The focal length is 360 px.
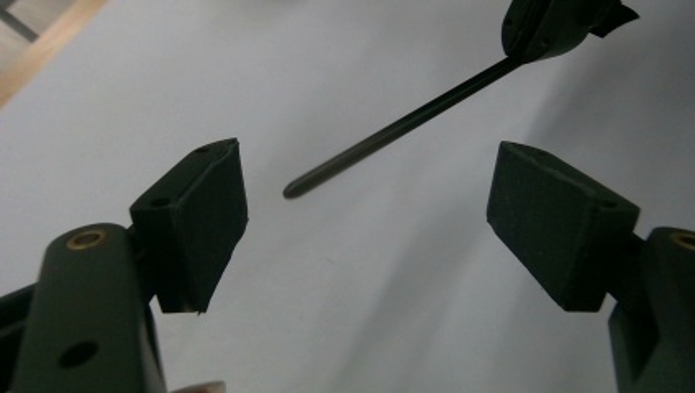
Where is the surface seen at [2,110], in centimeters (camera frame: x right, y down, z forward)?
(-31.2, -7.8, 32.0)

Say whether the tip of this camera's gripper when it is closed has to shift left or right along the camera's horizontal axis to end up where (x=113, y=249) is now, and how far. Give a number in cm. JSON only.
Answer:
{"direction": "left", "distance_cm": 5.0}

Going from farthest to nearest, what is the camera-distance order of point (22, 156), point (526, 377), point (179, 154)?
1. point (22, 156)
2. point (179, 154)
3. point (526, 377)

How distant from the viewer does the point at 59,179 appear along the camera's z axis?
0.267 meters

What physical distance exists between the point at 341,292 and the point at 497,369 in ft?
0.257

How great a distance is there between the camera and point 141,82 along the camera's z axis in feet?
0.949

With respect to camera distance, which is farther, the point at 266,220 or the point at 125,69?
the point at 125,69

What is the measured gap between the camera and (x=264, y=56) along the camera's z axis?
26.5cm

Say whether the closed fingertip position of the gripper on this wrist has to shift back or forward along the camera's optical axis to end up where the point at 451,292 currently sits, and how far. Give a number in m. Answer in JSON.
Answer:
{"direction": "forward", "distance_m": 0.062}

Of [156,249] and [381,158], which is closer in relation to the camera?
[156,249]

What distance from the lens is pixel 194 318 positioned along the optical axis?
0.644 feet

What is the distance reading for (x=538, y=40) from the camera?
0.133 meters

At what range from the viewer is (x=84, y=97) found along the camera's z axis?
300 mm

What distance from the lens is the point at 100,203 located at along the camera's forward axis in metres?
0.248

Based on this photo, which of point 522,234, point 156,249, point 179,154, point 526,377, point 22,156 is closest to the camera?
point 156,249

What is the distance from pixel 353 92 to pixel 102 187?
0.191 m

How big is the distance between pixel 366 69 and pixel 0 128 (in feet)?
1.069

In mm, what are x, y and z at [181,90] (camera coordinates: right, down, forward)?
(-129, -82, 273)

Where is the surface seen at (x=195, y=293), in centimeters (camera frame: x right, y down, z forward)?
(-3.5, 2.2, 8.1)

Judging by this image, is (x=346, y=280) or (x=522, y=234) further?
(x=346, y=280)

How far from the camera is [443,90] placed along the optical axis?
21.6 cm

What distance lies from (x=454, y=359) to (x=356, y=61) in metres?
0.189

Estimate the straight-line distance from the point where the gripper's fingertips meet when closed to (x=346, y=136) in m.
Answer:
0.117

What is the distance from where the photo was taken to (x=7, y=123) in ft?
1.020

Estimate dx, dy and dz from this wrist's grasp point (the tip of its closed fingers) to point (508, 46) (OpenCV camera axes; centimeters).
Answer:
(5.9, -5.5, 3.2)

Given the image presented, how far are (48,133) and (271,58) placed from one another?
20.0 centimetres

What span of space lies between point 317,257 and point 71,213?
190 millimetres
